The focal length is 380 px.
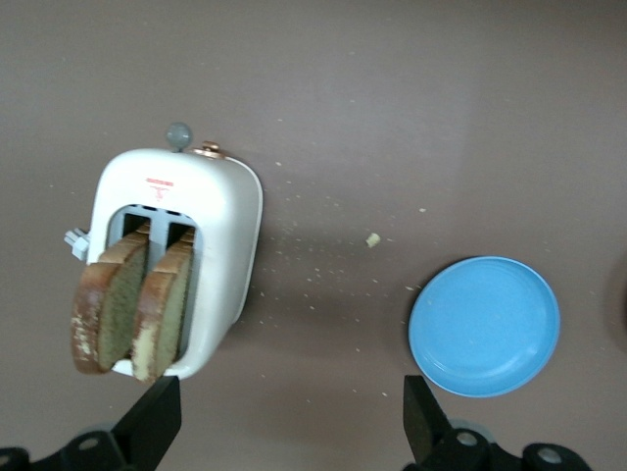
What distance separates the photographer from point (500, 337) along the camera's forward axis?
0.52 meters

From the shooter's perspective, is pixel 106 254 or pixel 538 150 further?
pixel 538 150

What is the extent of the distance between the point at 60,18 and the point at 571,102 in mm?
643

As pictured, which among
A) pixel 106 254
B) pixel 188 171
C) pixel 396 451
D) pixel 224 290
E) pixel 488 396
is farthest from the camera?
pixel 396 451

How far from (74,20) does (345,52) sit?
334 millimetres

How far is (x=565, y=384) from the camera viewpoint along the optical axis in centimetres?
54.0

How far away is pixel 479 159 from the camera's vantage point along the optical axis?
48.7 cm

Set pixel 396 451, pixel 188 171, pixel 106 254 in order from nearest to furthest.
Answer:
pixel 106 254 → pixel 188 171 → pixel 396 451

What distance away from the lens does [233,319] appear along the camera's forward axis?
0.48m

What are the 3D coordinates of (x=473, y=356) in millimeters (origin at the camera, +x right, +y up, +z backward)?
(220, -163, -529)

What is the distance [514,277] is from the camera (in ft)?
1.65

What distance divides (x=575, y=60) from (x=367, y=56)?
0.842ft

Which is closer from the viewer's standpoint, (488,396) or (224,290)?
(224,290)

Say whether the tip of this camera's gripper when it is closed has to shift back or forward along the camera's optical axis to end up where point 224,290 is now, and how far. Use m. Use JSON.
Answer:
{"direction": "forward", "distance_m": 0.206}

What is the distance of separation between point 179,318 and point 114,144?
0.28 metres

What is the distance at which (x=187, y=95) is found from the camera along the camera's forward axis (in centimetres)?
47.6

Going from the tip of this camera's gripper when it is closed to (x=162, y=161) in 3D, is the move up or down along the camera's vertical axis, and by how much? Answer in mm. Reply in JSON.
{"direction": "up", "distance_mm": 131}

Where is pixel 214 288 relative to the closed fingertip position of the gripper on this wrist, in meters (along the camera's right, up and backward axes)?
(-0.086, 0.016, -0.190)

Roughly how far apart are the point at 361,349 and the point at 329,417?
115mm

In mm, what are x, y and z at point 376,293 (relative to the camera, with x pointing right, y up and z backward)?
(82, -74, -520)

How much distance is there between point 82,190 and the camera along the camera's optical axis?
49.8 cm

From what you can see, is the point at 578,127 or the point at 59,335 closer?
the point at 578,127

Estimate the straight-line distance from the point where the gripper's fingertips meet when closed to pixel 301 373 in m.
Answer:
0.40

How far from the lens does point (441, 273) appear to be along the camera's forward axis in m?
0.49

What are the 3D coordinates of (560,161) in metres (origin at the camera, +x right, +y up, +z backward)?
(0.315, 0.101, -0.486)

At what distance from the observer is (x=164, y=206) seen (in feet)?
1.11

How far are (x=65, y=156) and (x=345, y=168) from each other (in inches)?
14.38
